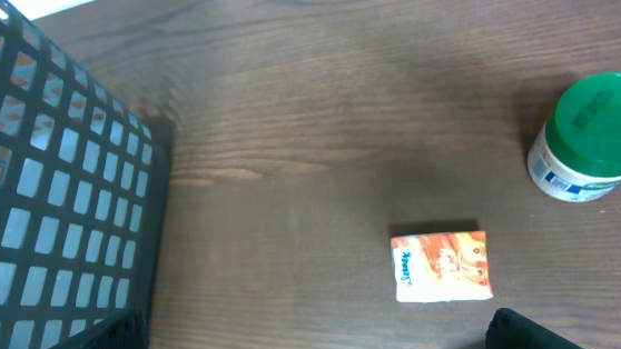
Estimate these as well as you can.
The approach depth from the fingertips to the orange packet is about 157 mm.
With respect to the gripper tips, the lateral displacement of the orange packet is 98 mm to the right.
